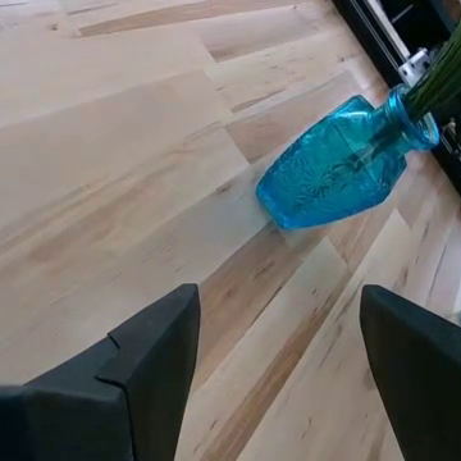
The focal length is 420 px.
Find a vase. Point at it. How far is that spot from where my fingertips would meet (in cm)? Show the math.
Where the fingertips would meet: at (286, 306), depth ≈ 11.0 cm
Vase: at (331, 178), depth ≈ 28.2 cm
Ahead = object depth − fingertip depth = 28.2 − 11.0 = 17.2 cm
Right of the fingertips ≈ 4.6 cm
Down from the fingertips ≈ -5.7 cm
Straight-line distance = √(ahead² + right² + down²) = √(17.2² + 4.6² + (-5.7)²) = 18.7 cm
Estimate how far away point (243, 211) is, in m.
0.319
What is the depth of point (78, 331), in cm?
21.0
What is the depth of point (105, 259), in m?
0.234
